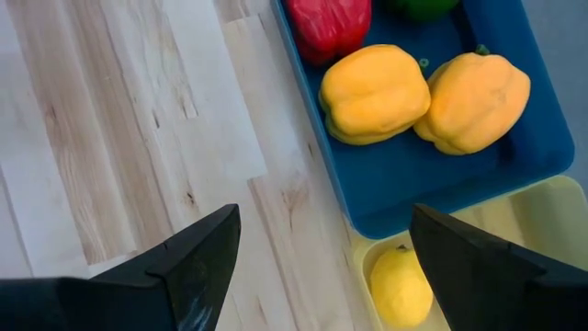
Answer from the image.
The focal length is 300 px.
How far from the camera would you say the yellow tray at pixel [542, 216] is? Use a full sentence.
Answer: The z-distance from the camera to the yellow tray at pixel [542, 216] is 0.267 m.
How far from the camera would you say the spot at [265, 130] is? Use a full sentence.
Answer: The z-distance from the camera to the spot at [265, 130] is 0.278 m.
How far from the camera would you say the spot at [472, 70] is? Use a full sentence.
Answer: The z-distance from the camera to the spot at [472, 70] is 0.223 m.
How far from the camera would you say the spot at [172, 28] is? Use a full sentence.
Answer: The z-distance from the camera to the spot at [172, 28] is 0.277 m.
How far from the camera would you say the spot at [16, 236] is? Use a full sentence.
Answer: The z-distance from the camera to the spot at [16, 236] is 0.254 m.
How far from the camera would you say the spot at [199, 251] is? Use a full sentence.
Answer: The z-distance from the camera to the spot at [199, 251] is 0.073 m.
